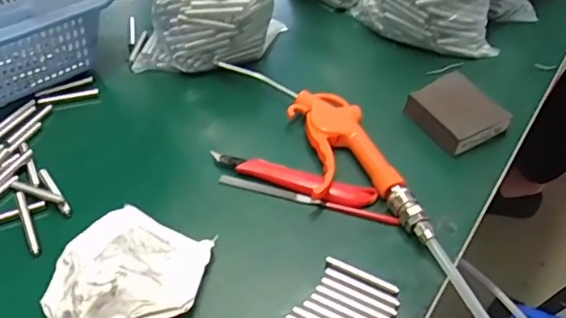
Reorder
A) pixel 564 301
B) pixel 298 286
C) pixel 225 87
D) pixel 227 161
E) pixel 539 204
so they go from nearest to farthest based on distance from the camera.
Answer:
pixel 298 286
pixel 227 161
pixel 225 87
pixel 564 301
pixel 539 204

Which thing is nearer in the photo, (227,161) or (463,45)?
(227,161)

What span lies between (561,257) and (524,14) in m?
1.08

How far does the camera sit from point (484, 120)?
0.53 metres

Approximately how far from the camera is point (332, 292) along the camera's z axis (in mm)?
398

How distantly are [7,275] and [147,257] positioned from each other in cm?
10.9

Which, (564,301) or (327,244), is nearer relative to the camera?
(327,244)

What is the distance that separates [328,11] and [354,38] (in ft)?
0.18

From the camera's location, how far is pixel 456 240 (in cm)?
44.8

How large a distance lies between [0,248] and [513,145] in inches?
18.44

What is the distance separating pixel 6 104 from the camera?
0.55 metres

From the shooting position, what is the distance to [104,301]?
0.36 m

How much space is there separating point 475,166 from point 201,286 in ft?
0.97

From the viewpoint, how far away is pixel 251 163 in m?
0.48

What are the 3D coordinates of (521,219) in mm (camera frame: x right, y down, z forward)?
(665, 170, 1488)

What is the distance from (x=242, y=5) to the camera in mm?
530

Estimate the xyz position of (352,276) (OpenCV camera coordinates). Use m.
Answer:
(0.053, 0.090, 0.408)

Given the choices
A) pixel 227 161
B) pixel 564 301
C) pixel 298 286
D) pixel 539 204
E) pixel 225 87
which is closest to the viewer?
pixel 298 286

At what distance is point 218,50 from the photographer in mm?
566

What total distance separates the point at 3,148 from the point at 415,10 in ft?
1.45

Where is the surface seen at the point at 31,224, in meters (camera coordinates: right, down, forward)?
(-0.202, 0.053, 0.428)

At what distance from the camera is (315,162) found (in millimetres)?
501

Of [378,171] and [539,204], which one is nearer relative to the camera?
[378,171]
